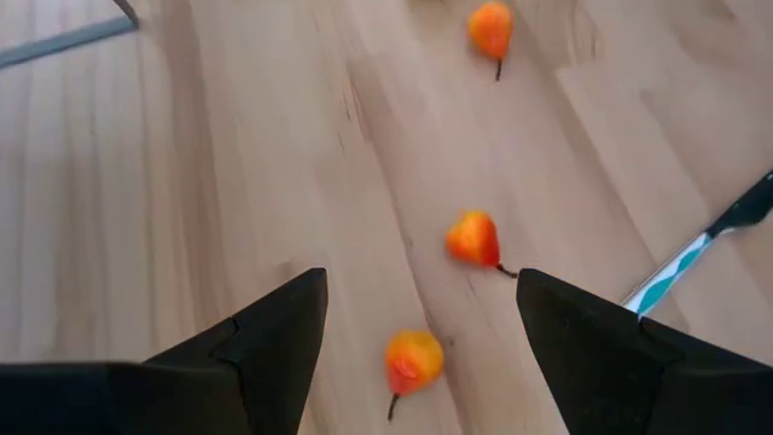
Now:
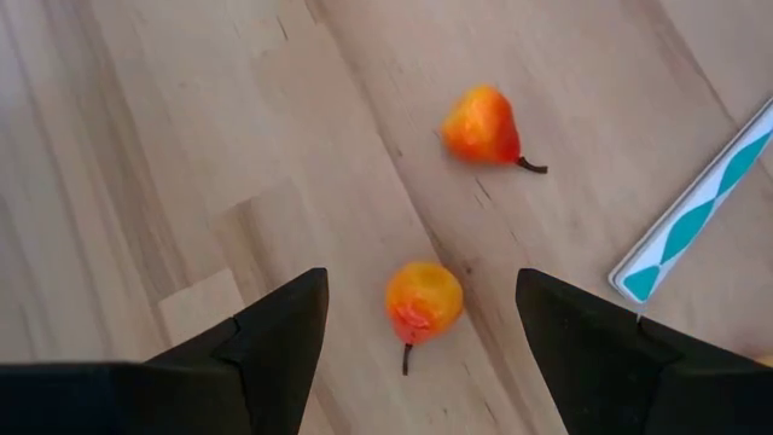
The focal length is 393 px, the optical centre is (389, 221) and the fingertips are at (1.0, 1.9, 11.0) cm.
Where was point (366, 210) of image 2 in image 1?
[380, 283]
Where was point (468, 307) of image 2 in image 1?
[446, 372]
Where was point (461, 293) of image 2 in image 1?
[443, 359]
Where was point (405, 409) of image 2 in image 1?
out of view
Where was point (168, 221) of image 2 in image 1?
[226, 267]
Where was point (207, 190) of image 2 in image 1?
[260, 247]
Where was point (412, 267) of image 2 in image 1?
[409, 331]
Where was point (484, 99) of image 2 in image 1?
[478, 220]
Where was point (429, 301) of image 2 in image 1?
[419, 359]
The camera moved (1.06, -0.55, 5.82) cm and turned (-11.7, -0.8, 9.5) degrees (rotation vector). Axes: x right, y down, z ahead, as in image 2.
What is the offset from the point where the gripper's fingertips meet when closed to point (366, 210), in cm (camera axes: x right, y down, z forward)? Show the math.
In image 1: (380, 283)
Lens distortion: small
Corrected for the turn = (380, 283) rotated by (11.7, 0.8, -9.5) degrees = (389, 203)
Shift in x = 389 - 366 = 23 px
Pixels from centre = 389 - 389 = 0 px
Depth = (focal length · move right - pixels from centre · move ahead) / shift = (393 · 1.06 - 0 · 5.82) / 23 = (416.58 - 0) / 23 = 416.58 / 23 = 18.1 cm
Right of the camera = (x - centre x) · depth / focal length = (366 - 389) · 18.1 / 393 = -1.1 cm
Down from the camera = (y - centre y) · depth / focal length = (210 - 221) · 18.1 / 393 = -0.5 cm
From the fingertips = (right, down, depth) - fingertips = (-1.1, -0.5, 18.1) - (1.0, 1.9, 11.0) = (-2.1, -2.4, 7.1) cm
Would the fingertips close on that exact spot? no
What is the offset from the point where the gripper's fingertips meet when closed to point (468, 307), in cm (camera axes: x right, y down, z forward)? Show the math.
In image 1: (446, 372)
Lens distortion: small
Corrected for the turn = (446, 372) rotated by (11.7, 0.8, -9.5) degrees = (465, 275)
Shift in y = 275 - 307 = -32 px
Pixels from centre = 275 - 221 = 54 px
Depth = (focal length · move down - pixels from centre · move ahead) / shift = (393 · (-0.55) - 54 · 5.82) / (-32) = (-216.15 - 314.28) / (-32) = -530.43 / (-32) = 16.6 cm
Right of the camera = (x - centre x) · depth / focal length = (468 - 389) · 16.6 / 393 = 3.3 cm
Down from the camera = (y - centre y) · depth / focal length = (307 - 221) · 16.6 / 393 = 3.6 cm
From the fingertips = (right, down, depth) - fingertips = (3.3, 3.6, 16.6) - (1.0, 1.9, 11.0) = (2.3, 1.7, 5.6) cm
Would the fingertips close on that exact spot? no
